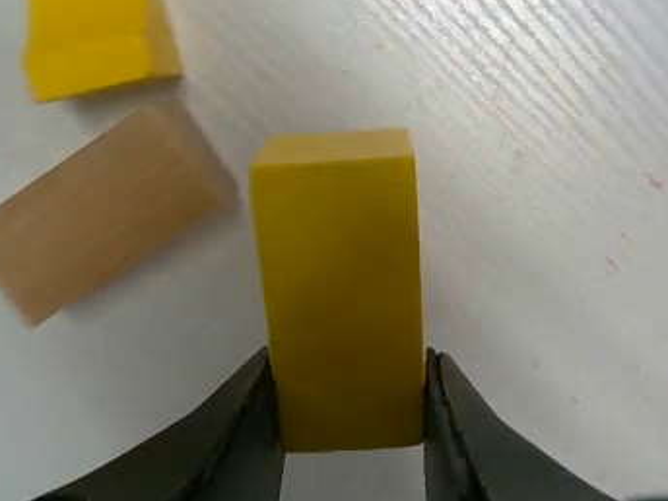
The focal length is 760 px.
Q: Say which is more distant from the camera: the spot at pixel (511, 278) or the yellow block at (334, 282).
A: The spot at pixel (511, 278)
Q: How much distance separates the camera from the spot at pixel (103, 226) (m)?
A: 0.158 metres
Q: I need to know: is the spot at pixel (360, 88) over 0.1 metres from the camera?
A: Yes
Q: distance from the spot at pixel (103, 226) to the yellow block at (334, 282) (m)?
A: 0.058 metres
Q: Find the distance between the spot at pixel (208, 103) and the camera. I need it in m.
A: 0.176 metres
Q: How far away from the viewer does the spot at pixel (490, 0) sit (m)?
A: 0.167 metres
